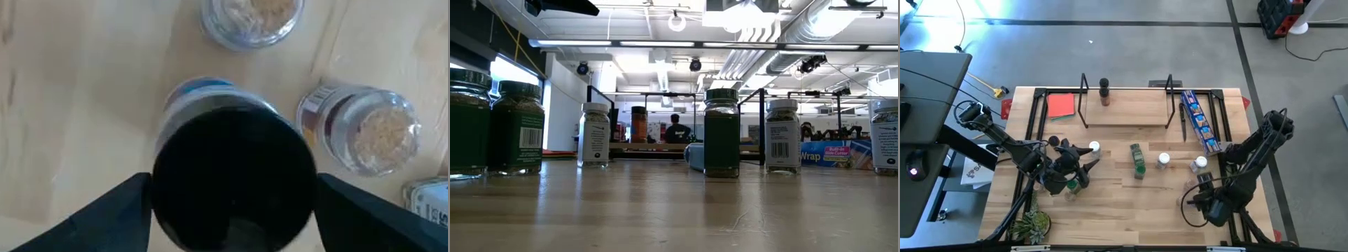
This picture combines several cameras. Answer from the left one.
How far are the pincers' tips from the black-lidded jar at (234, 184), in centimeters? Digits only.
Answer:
1.0
